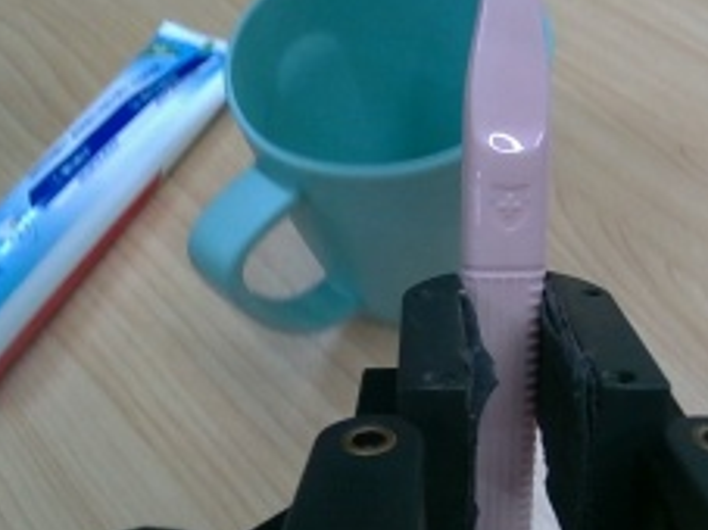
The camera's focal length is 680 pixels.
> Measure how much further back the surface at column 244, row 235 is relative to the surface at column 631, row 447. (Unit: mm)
98 mm
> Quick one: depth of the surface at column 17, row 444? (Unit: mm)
253 mm
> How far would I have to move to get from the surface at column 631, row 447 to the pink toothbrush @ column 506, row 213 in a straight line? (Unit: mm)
32 mm
